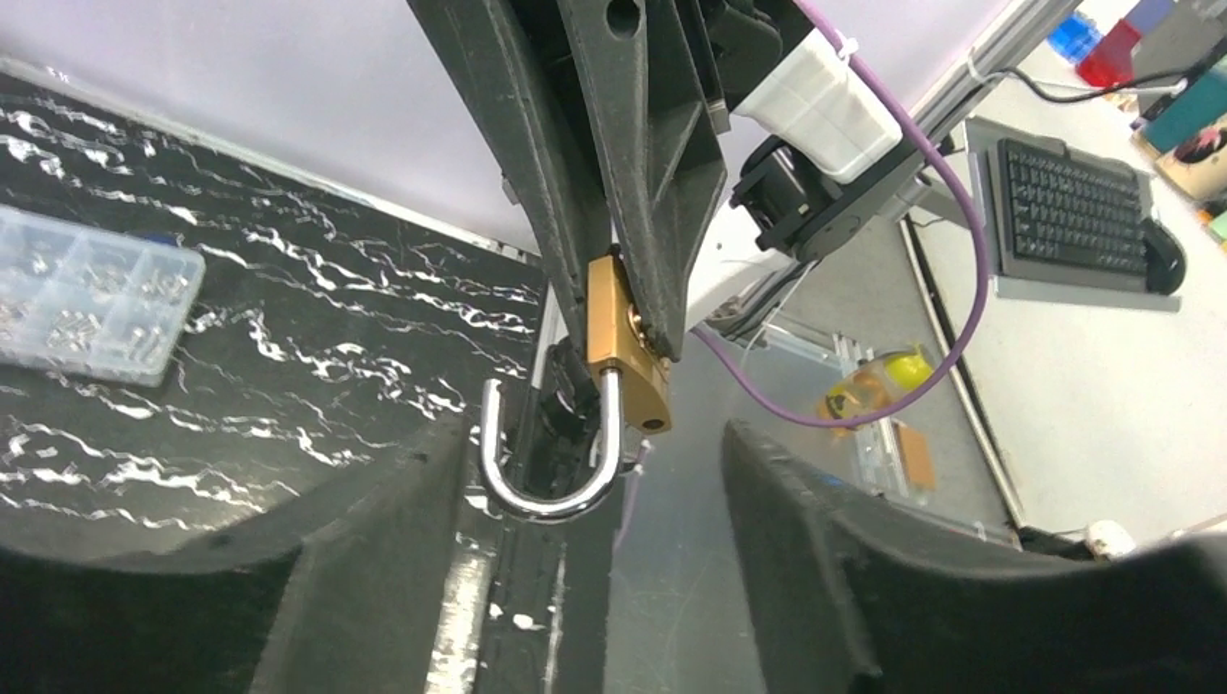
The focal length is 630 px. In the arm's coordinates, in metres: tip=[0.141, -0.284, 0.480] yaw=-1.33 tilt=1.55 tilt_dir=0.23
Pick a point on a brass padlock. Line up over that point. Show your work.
Brass padlock: pixel (620, 350)
Going straight down, the gripper lands at: (592, 427)
Gap right in the picture ≈ -0.003 m
Gap up in the picture ≈ 0.008 m
Picture right, in the arm's axes = (cos(yaw), sin(yaw)) = (cos(-1.33), sin(-1.33)) = (0.238, -0.971)
Picture up, in the arm's axes = (-sin(yaw), cos(yaw)) = (0.971, 0.238)
Move = gap right × picture right + gap up × picture up = -0.003 × (0.238, -0.971) + 0.008 × (0.971, 0.238) = (0.007, 0.005) m
Target = tip + move = (0.141, -0.284) + (0.007, 0.005) = (0.148, -0.279) m
Distance to move = √(0.007² + 0.005²) = 0.009 m
Lined up to begin with (within 0.02 m)? 0.009 < 0.02, so yes
